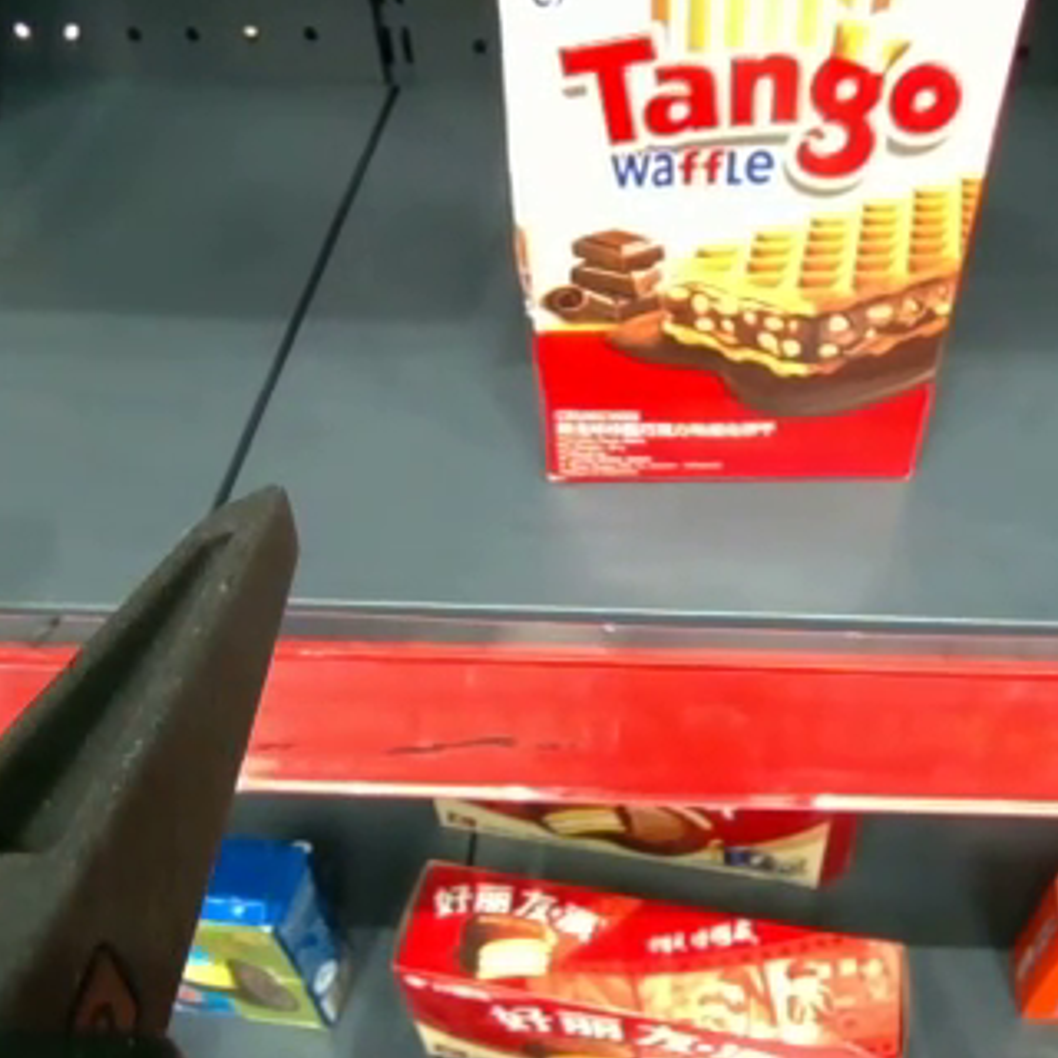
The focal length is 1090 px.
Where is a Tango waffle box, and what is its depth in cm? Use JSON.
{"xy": [752, 104], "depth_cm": 21.5}
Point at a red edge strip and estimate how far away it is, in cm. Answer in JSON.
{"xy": [487, 722], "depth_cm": 25.5}
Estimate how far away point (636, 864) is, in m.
0.636
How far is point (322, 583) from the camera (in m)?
0.261
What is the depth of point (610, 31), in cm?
20.4
